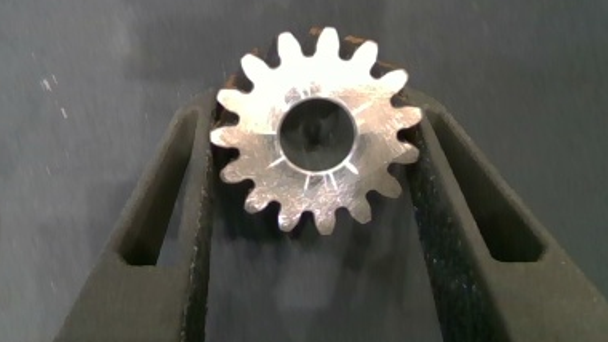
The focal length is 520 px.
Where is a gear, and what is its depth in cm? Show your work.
Position in the image: (312, 135)
Edge pixels: (306, 212), (328, 28)
Size in the image = √((328 - 306)² + (212 - 28)²) = 185 px
Physical size ≈ 3.9 cm
Distance from the camera = focal length × physical size / size in the image = 520 × 3.9 / 185 = 11.0 cm
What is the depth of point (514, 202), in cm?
8.5
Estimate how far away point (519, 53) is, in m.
0.125
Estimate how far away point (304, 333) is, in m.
0.142
